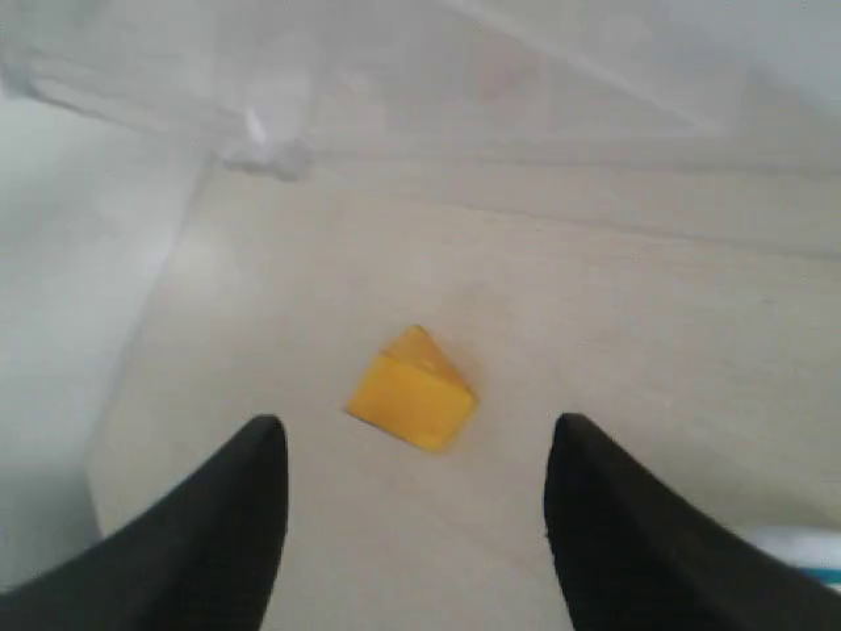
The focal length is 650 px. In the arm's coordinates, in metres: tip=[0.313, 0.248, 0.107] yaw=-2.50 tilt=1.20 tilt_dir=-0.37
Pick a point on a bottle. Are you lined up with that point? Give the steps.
Bottle: at (804, 546)
Going straight down, the gripper lands at: (751, 541)
Error right in the picture ≈ 0.014 m
Error up in the picture ≈ -0.003 m
Picture right, in the arm's axes = (cos(yaw), sin(yaw)) = (cos(-2.50), sin(-2.50)) = (-0.801, -0.598)
Picture up, in the arm's axes = (-sin(yaw), cos(yaw)) = (0.598, -0.801)
Move = error right × picture right + error up × picture up = 0.014 × (-0.801, -0.598) + (-0.003) × (0.598, -0.801) = (-0.013, -0.006) m
Target = tip + move = (0.313, 0.248) + (-0.013, -0.006) = (0.300, 0.242) m
Length of the move = √((-0.013)² + (-0.006)²) = 0.014 m
Lined up (within 0.02 m)? 0.014 < 0.02, so yes
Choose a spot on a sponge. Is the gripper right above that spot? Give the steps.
Sponge: at (411, 392)
Going straight down, the gripper lands at: (751, 541)
Error right in the picture ≈ -0.115 m
Error up in the picture ≈ 0.073 m
Picture right, in the arm's axes = (cos(yaw), sin(yaw)) = (cos(-2.50), sin(-2.50)) = (-0.801, -0.598)
Picture up, in the arm's axes = (-sin(yaw), cos(yaw)) = (0.598, -0.801)
Move = error right × picture right + error up × picture up = -0.115 × (-0.801, -0.598) + 0.073 × (0.598, -0.801) = (0.136, 0.010) m
Target = tip + move = (0.313, 0.248) + (0.136, 0.010) = (0.449, 0.258) m
Length of the move = √(0.136² + 0.010²) = 0.136 m
Lined up (within 0.02 m)? 0.136 ≥ 0.02, so no
